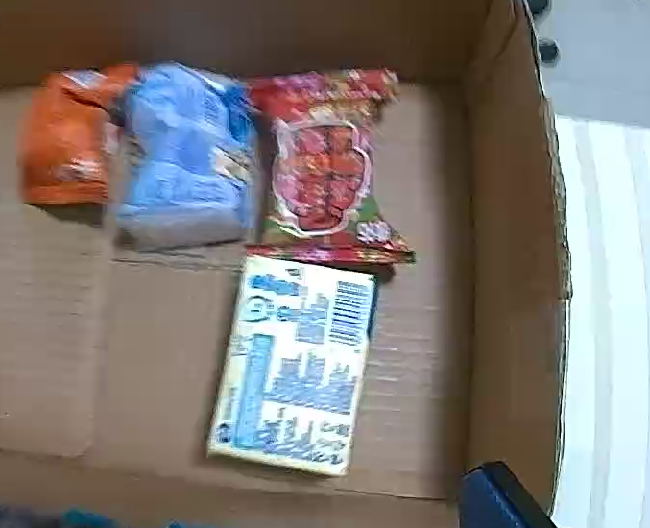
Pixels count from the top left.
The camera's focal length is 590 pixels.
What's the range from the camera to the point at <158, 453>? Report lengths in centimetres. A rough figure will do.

Approx. 29 cm.

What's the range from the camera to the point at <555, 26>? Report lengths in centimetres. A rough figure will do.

Approx. 118 cm.

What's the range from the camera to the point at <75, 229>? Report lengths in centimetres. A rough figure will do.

Approx. 31 cm.

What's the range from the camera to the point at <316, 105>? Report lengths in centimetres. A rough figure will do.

Approx. 30 cm.

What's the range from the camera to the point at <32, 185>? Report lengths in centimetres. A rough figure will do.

Approx. 30 cm.

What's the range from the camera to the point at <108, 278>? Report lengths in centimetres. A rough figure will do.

Approx. 31 cm.

